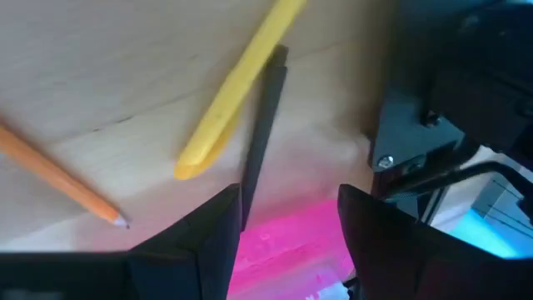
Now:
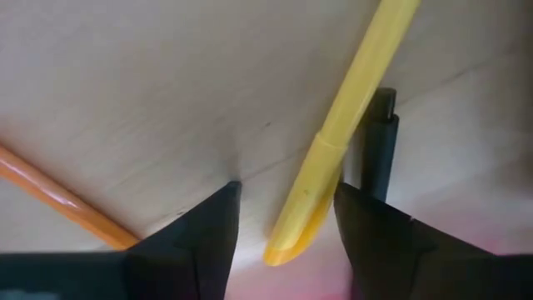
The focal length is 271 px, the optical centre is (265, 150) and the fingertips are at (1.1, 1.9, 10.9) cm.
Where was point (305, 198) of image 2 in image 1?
[215, 122]
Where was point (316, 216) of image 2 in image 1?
[219, 139]
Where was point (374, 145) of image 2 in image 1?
[269, 86]
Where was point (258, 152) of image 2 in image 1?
[179, 81]
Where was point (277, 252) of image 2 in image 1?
[188, 166]
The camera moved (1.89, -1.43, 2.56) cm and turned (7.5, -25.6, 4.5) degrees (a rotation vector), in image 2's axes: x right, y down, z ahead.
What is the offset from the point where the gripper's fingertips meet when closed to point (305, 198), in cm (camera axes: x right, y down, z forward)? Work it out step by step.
In image 1: (215, 122)
Lens distortion: small
Corrected for the turn = (215, 122) rotated by (-7.5, 25.6, -4.5) degrees = (338, 157)
Parallax in y = 157 - 198 = -41 px
Pixels from centre = 157 - 150 = 7 px
Depth = (focal length * move down - pixels from centre * move ahead) / parallax = (271 * (-1.43) - 7 * 2.56) / (-41) = (-387.53 - 17.92) / (-41) = -405.45 / (-41) = 9.9 cm
Right of the camera = (x - centre x) * depth / focal length = (305 - 265) * 9.9 / 271 = 1.5 cm
Down from the camera = (y - centre y) * depth / focal length = (198 - 150) * 9.9 / 271 = 1.8 cm
Offset = (right, down, depth) - fingertips = (1.5, 1.8, 9.9) - (1.1, 1.9, 10.9) = (0.4, -0.1, -1.0) cm
Would closing now pinch that exact spot? yes
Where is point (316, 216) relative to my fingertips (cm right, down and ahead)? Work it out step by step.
In image 1: (219, 139)
Lens distortion: small
Corrected for the turn = (219, 139) rotated by (-7.5, 25.6, -4.5) degrees = (343, 174)
Parallax in y = 174 - 216 = -42 px
Pixels from centre = 174 - 150 = 24 px
Depth = (focal length * move down - pixels from centre * move ahead) / parallax = (271 * (-1.43) - 24 * 2.56) / (-42) = (-387.53 - 61.44) / (-42) = -448.97 / (-42) = 10.7 cm
Right of the camera = (x - centre x) * depth / focal length = (316 - 265) * 10.7 / 271 = 2.0 cm
Down from the camera = (y - centre y) * depth / focal length = (216 - 150) * 10.7 / 271 = 2.6 cm
Offset = (right, down, depth) - fingertips = (2.0, 2.6, 10.7) - (1.1, 1.9, 10.9) = (0.9, 0.7, -0.2) cm
Would closing now pinch that exact spot? yes
